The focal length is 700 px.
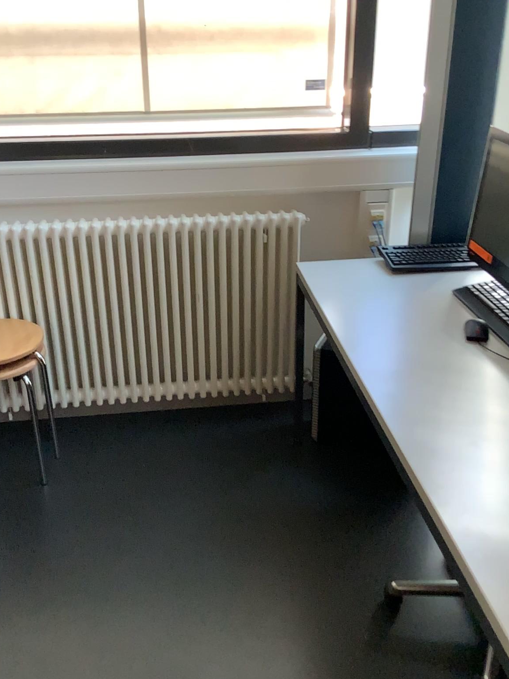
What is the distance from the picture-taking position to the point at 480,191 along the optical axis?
6.67ft

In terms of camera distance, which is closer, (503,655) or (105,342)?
(503,655)

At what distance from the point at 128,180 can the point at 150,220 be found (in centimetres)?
16

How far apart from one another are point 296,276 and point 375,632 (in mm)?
1271

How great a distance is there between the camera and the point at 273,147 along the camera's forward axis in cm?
253

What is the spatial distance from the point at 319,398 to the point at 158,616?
1.04 m

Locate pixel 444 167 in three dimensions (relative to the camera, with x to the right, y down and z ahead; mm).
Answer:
(638, -577, 2351)

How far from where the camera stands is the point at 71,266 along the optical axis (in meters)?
2.58

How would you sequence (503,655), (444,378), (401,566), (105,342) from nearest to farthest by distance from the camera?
(503,655) < (444,378) < (401,566) < (105,342)

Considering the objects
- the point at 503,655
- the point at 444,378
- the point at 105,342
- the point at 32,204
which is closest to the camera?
the point at 503,655

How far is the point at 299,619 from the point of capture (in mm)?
1951

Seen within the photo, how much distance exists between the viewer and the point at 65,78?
8.33 ft

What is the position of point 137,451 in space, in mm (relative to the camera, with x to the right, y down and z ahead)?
(-444, 425, 2677)

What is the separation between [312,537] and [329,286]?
792 mm

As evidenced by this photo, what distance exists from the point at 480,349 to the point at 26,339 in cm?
152

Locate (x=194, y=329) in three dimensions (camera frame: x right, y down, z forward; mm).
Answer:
(-236, -40, 2725)

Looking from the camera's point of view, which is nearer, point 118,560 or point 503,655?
point 503,655

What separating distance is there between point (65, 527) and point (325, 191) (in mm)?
1493

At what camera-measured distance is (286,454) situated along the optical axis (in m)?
2.66

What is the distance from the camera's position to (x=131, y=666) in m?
1.81

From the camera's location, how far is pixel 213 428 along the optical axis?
2.82m

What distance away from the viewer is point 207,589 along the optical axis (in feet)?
6.71

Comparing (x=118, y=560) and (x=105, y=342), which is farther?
(x=105, y=342)
